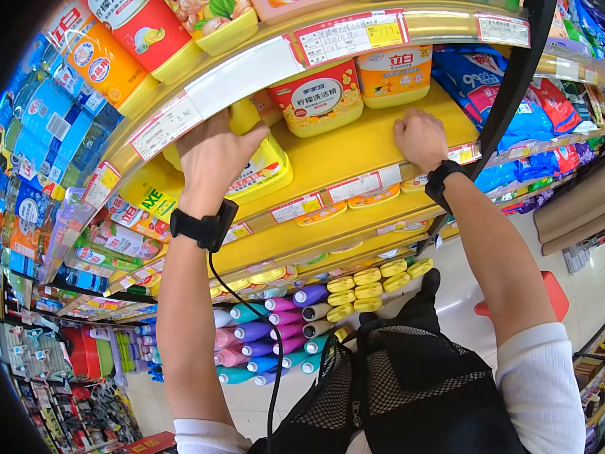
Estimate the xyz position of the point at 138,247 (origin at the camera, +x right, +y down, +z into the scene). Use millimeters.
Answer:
(-383, 44, 435)

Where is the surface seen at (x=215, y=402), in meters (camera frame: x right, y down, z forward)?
(-0.120, 0.221, 0.220)

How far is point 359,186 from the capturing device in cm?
38.1

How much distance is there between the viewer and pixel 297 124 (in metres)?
0.390

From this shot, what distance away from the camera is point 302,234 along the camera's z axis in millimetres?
668

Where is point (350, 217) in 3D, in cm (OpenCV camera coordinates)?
(13.3, -2.7, 64.4)

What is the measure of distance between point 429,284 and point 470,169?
3.359ft

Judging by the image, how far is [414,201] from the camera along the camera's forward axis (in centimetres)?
67.6

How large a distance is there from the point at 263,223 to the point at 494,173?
66.4 cm

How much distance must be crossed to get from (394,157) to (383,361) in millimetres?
329

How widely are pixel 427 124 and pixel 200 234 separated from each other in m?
0.365

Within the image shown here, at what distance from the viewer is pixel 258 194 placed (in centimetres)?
39.7

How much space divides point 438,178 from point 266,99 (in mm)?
355

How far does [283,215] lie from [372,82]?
28.9cm

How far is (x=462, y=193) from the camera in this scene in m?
0.243

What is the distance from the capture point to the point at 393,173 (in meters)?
0.364

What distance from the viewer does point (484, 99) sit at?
29.7 cm

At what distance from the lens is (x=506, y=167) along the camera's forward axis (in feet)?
1.627
